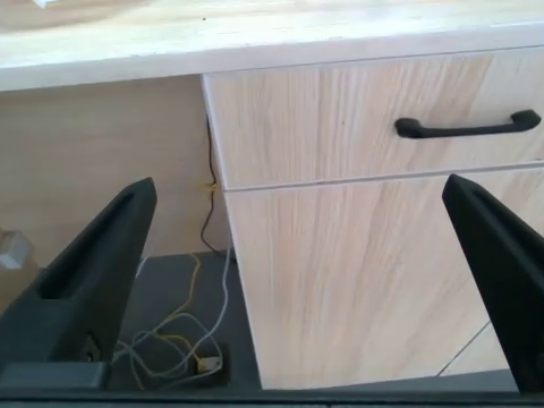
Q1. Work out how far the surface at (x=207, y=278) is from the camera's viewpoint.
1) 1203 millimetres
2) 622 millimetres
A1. 1) 1203 millimetres

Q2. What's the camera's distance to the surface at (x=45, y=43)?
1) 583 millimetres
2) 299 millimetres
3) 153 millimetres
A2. 2) 299 millimetres

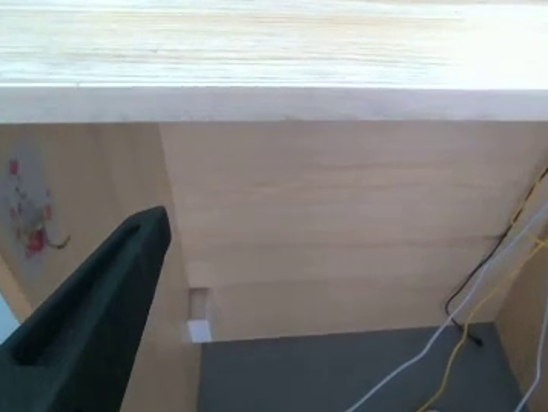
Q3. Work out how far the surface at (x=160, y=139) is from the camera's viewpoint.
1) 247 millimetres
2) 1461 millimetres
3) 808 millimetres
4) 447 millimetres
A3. 3) 808 millimetres

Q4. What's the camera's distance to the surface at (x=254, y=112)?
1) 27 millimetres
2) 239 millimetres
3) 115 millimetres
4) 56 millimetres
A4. 2) 239 millimetres

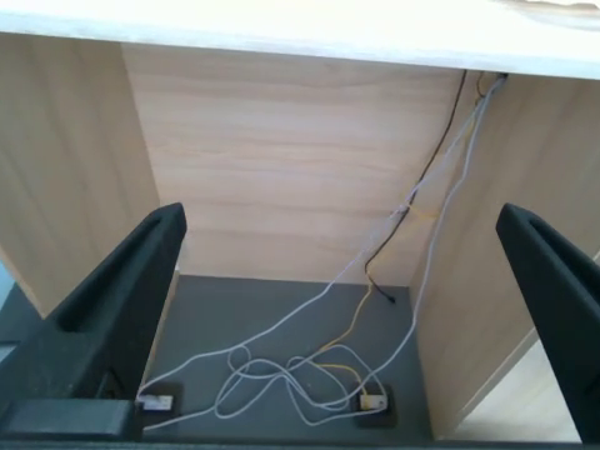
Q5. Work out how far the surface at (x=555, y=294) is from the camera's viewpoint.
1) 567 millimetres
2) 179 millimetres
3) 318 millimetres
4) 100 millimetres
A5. 4) 100 millimetres

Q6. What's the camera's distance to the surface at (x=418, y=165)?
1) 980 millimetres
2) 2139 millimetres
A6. 1) 980 millimetres

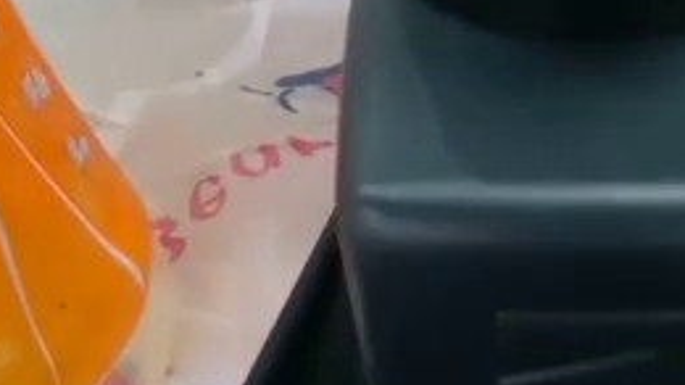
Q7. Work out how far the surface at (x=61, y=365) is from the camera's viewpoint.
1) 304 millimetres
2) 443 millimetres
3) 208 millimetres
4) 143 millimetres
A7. 4) 143 millimetres

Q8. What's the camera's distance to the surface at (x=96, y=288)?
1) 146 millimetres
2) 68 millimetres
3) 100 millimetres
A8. 1) 146 millimetres

